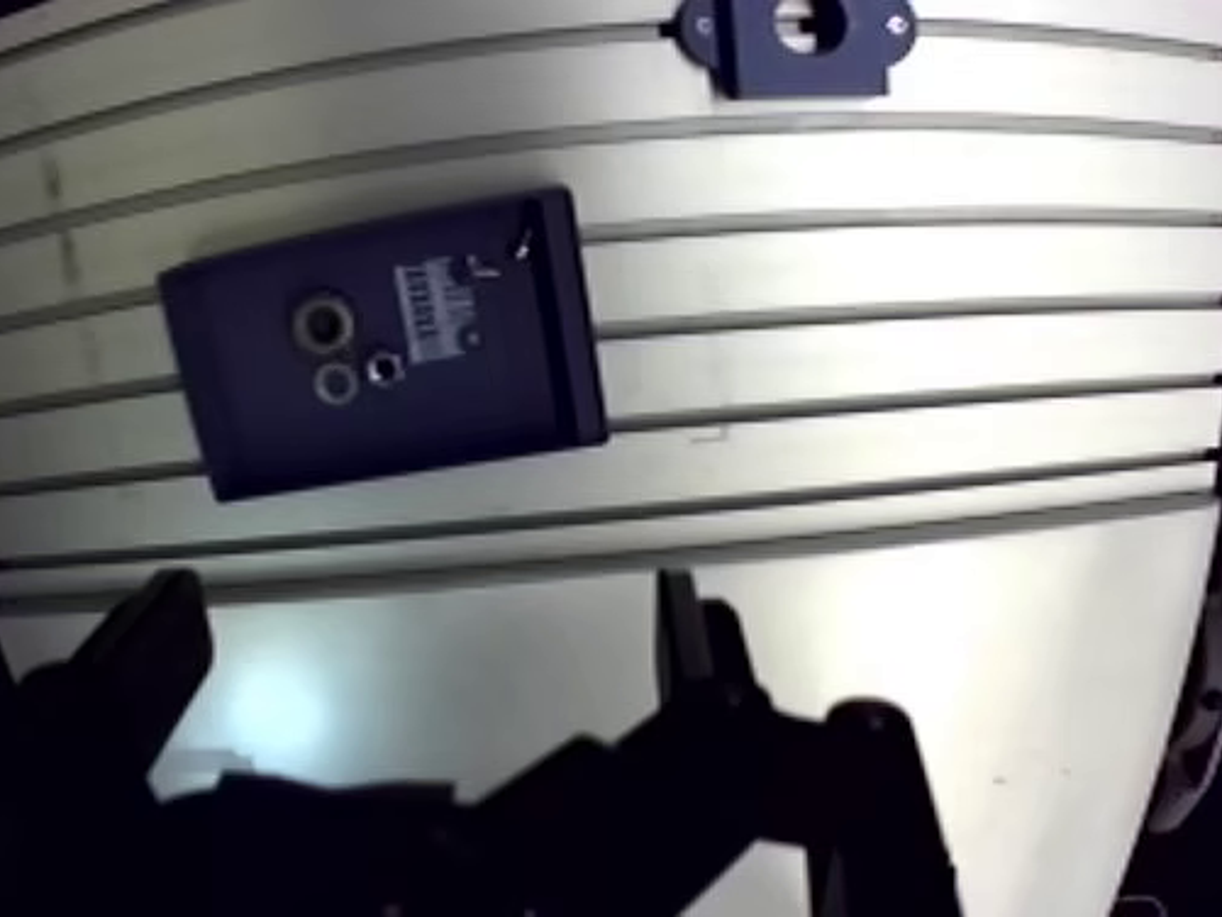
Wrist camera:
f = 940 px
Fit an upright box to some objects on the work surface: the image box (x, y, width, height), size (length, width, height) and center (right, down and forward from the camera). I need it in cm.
dark blue box: [159, 188, 448, 312], [21.1, 13.1, 2.7], [-11.4, -5.3, 45.4] cm

